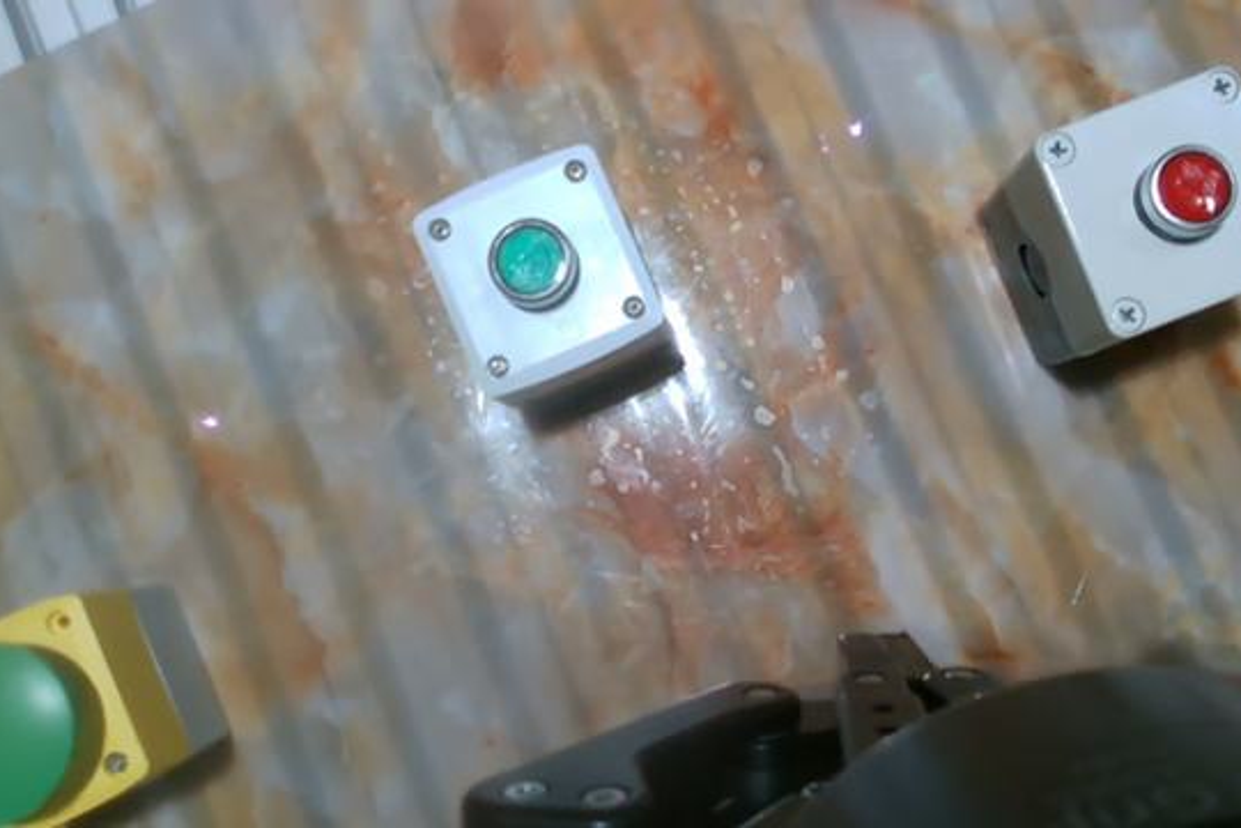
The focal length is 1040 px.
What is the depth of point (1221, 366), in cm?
43.0
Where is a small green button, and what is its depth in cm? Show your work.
Pixel: (541, 272)
Edge pixels: (501, 231), (564, 295)
Apparent size = sqrt((564 - 501)**2 + (295 - 231)**2) = 90 px
Real size ~ 3.0 cm
Distance from the camera = focal length * real size / apparent size = 1040 * 3.0 / 90 = 34.7 cm
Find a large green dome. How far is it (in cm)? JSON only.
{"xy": [44, 704], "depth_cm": 34.1}
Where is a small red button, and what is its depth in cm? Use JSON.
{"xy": [1161, 208], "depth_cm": 33.7}
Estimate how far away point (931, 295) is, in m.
0.435
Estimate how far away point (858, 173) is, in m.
0.439
